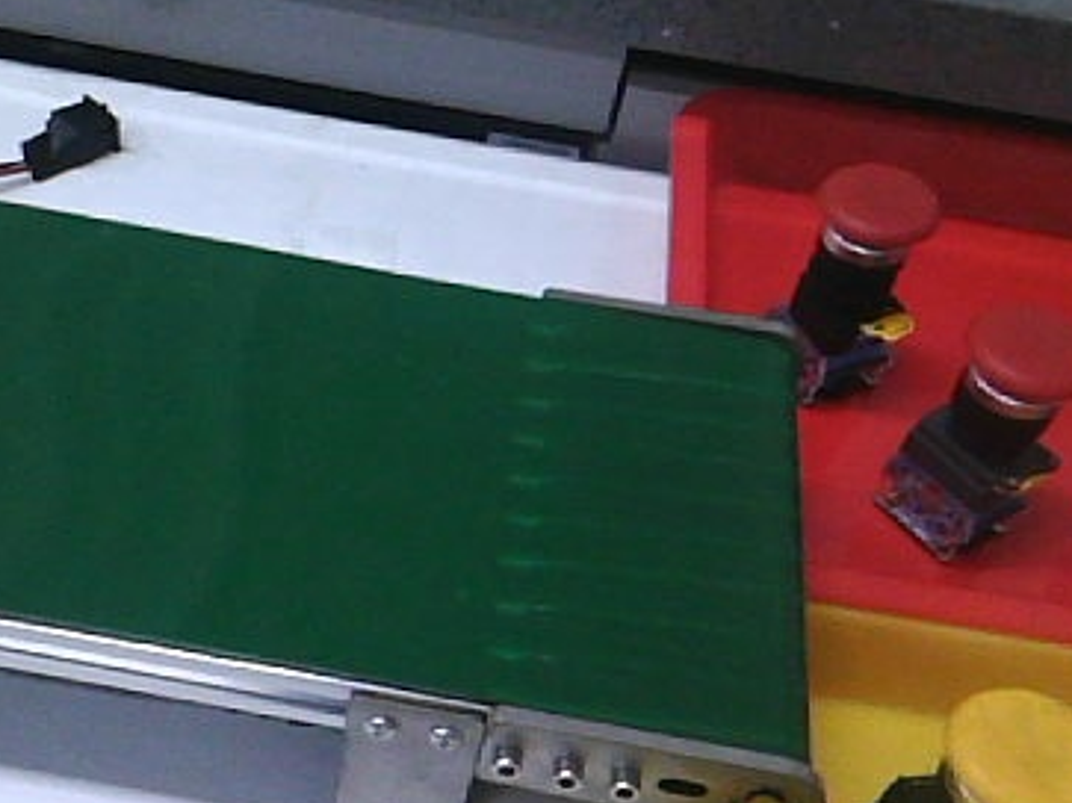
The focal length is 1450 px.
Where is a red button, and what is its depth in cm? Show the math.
Pixel: (881, 208)
Endpoints: (822, 206), (937, 206)
Apparent span = 937 − 822 = 115 px
True span ≈ 3.6 cm
Distance from the camera = focal length × true span / apparent span = 1450 × 3.6 / 115 = 45.4 cm
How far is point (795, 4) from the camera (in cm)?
52.3
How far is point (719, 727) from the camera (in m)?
0.346
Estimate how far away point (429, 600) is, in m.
0.363
